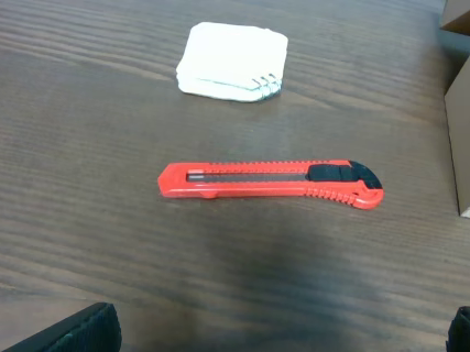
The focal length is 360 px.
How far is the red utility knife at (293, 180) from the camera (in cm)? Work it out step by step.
Real span ≈ 14.4 cm
Endpoints: (162, 173), (381, 185)
Span in the image = √((381 − 162)² + (185 − 173)²) = 219 px
Distance = focal length × real span ÷ span in the image = 360 × 14.4 ÷ 219 = 23.7 cm
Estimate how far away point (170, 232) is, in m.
0.214
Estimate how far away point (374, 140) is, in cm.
28.3
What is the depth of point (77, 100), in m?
0.262
